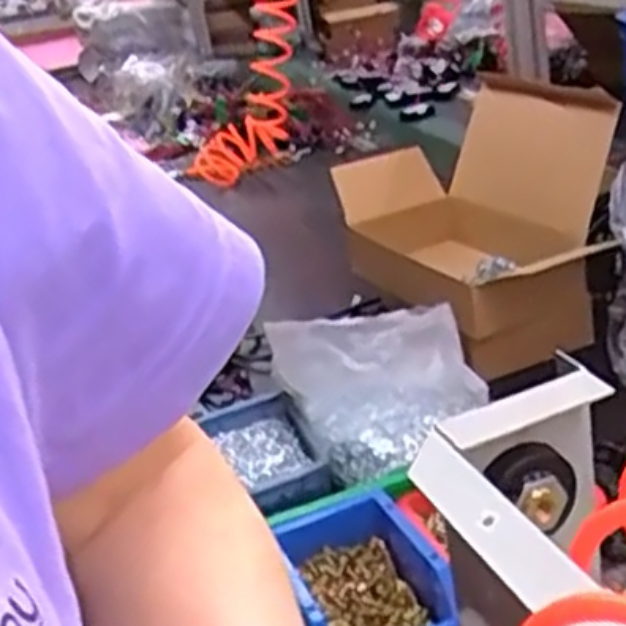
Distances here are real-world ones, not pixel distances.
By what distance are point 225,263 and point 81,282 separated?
7.1 centimetres

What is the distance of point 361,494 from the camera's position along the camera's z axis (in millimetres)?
787

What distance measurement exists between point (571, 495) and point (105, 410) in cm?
21.3

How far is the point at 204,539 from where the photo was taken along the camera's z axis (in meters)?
0.377

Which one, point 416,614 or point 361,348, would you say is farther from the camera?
point 361,348

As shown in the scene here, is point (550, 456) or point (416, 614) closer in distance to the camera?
point (550, 456)

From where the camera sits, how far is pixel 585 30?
2055 mm

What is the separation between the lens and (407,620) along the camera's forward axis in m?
0.728

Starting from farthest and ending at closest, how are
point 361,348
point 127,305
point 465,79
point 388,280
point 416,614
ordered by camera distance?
1. point 465,79
2. point 388,280
3. point 361,348
4. point 416,614
5. point 127,305

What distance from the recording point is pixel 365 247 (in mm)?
1149

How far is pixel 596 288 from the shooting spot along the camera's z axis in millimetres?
1156

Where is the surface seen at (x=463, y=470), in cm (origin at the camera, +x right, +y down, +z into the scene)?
(5.9, 6.2, 38.7)

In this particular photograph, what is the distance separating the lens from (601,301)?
45.82 inches

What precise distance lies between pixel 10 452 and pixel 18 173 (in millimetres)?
78

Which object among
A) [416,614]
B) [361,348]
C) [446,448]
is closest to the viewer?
[446,448]

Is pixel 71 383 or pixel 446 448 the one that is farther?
pixel 446 448

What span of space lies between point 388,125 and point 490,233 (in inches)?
37.38

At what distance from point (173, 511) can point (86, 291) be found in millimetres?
112

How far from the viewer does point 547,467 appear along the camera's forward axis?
17.16 inches

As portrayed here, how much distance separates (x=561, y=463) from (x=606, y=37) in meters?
1.675

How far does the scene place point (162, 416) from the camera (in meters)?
0.359

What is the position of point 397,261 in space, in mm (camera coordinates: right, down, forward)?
(95, -58, 1096)

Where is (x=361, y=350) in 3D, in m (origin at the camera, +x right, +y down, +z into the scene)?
(0.040, 0.030, 0.810)
